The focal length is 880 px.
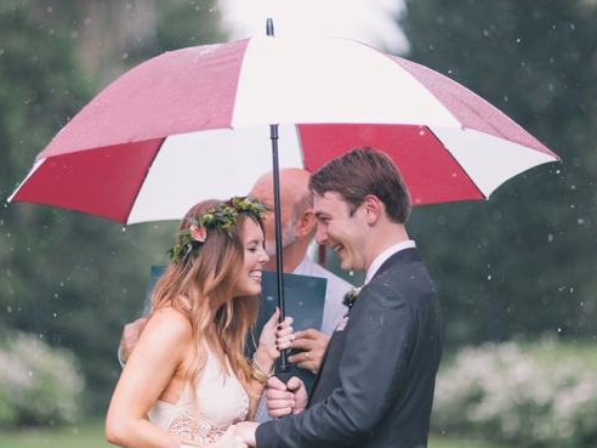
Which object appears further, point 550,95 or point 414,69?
point 550,95

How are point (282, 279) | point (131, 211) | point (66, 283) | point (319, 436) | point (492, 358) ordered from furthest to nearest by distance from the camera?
1. point (66, 283)
2. point (492, 358)
3. point (131, 211)
4. point (282, 279)
5. point (319, 436)

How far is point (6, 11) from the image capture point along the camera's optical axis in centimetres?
1730

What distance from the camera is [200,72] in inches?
110

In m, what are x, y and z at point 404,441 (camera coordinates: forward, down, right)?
(2.79, 0.68, 0.33)

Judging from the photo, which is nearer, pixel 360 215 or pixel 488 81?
pixel 360 215

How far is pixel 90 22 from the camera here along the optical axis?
21.9 metres

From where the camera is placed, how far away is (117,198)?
399cm

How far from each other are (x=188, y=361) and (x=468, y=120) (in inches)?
49.0

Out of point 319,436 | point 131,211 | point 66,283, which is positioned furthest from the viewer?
point 66,283

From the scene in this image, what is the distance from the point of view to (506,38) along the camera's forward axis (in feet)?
52.1

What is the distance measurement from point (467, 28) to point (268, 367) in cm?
1388

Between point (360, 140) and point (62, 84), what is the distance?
15917 millimetres

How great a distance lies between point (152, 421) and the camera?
3.10 meters

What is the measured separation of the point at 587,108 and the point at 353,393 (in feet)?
44.5

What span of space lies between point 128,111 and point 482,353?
41.4 ft

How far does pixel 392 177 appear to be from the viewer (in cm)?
289

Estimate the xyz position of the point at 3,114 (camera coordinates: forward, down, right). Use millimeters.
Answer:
(16719, -2085, -5640)

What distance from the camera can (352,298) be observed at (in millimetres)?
3165

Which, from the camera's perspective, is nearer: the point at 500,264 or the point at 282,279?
the point at 282,279

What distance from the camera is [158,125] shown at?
254 centimetres

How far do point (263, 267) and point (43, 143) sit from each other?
15028mm

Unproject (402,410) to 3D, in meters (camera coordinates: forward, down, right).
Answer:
(2.77, 0.58, 0.32)
